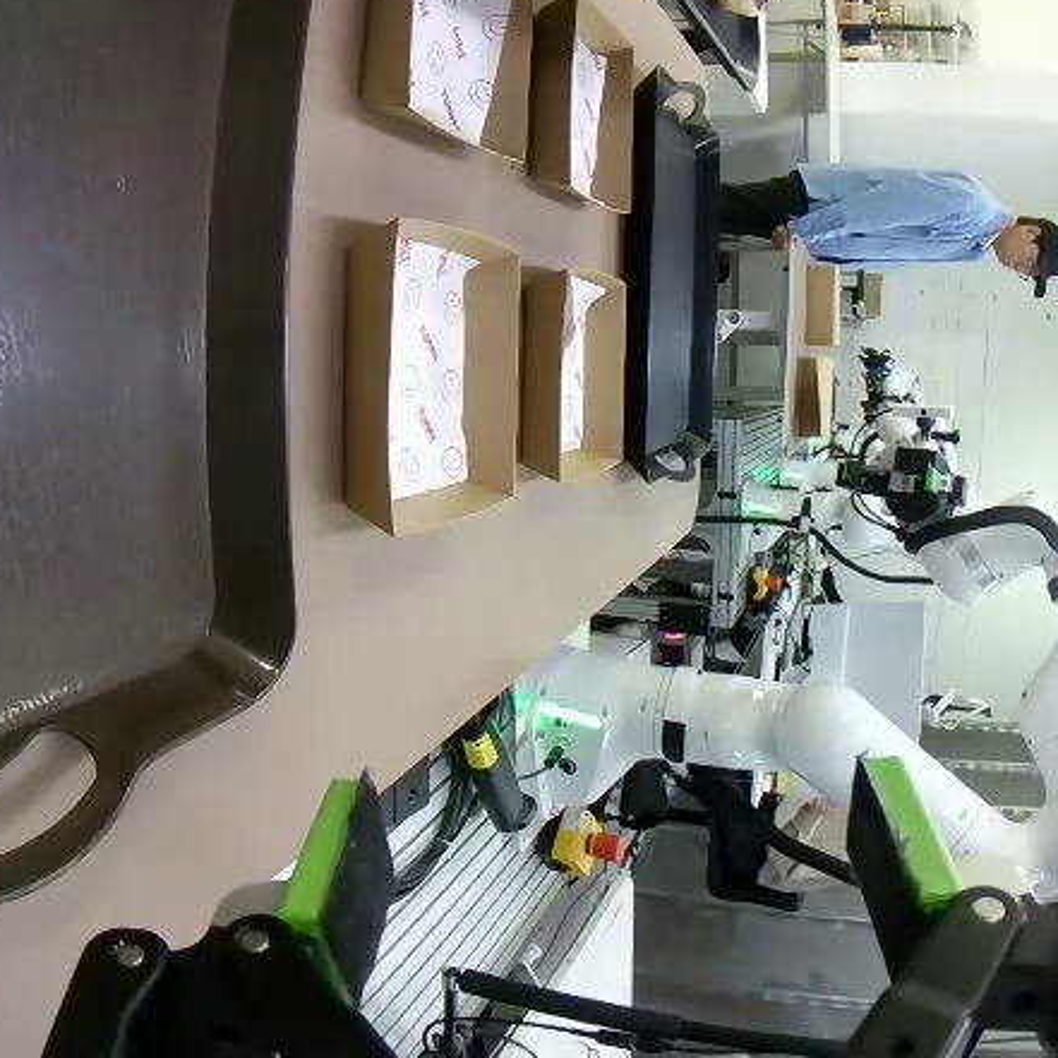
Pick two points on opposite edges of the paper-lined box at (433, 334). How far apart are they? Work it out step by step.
Actual span ≈ 15.6 cm
Endpoints: (433, 224), (433, 526)
Span in pixels = 526 - 224 = 302 px
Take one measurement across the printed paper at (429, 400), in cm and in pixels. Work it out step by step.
Actual span ≈ 12.9 cm
Endpoints: (425, 489), (436, 247)
Span in pixels = sqrt((436 - 425)^2 + (489 - 247)^2) = 242 px
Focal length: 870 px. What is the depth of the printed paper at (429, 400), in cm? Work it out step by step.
Distance = focal length * actual span / span in pixels = 870 * 12.9 / 242 = 46.4 cm
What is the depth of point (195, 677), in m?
0.286
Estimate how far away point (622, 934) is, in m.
1.281
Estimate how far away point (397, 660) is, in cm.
45.2
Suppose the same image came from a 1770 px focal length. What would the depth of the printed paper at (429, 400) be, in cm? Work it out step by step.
Distance = focal length * actual span / span in pixels = 1770 * 12.9 / 242 = 94.4 cm
